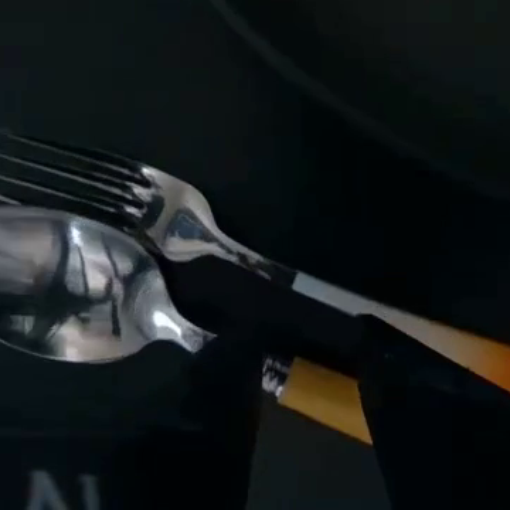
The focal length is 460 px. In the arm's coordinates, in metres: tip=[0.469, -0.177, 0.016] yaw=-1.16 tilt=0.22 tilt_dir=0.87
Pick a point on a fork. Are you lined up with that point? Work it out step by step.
Fork: at (67, 176)
Going straight down, the gripper lands at: (317, 320)
Offset right in the picture ≈ -0.069 m
Offset up in the picture ≈ 0.039 m
Picture right, in the arm's axes = (cos(yaw), sin(yaw)) = (cos(-1.16), sin(-1.16)) = (0.399, -0.917)
Picture up, in the arm's axes = (-sin(yaw), cos(yaw)) = (0.917, 0.399)
Move = offset right * picture right + offset up * picture up = -0.069 * (0.399, -0.917) + 0.039 * (0.917, 0.399) = (0.008, 0.079) m
New position = tip + move = (0.469, -0.177) + (0.008, 0.079) = (0.477, -0.098) m
Length of the move = sqrt(0.008^2 + 0.079^2) = 0.079 m
Lined up (within 0.02 m)? 0.079 >= 0.02, so no
